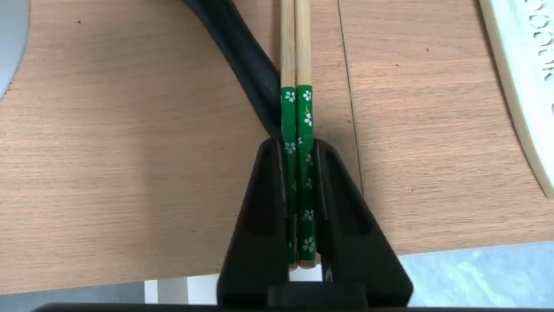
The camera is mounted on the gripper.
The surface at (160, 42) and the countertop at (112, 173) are 7.4 centimetres apart.
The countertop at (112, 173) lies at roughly 14.2 centimetres from the camera.
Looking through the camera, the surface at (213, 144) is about 14.7 centimetres away.
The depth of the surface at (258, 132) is 14.8 centimetres.
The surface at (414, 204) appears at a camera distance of 14.0 centimetres.
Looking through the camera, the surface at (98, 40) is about 15.3 centimetres away.
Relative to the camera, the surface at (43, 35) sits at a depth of 15.3 centimetres.
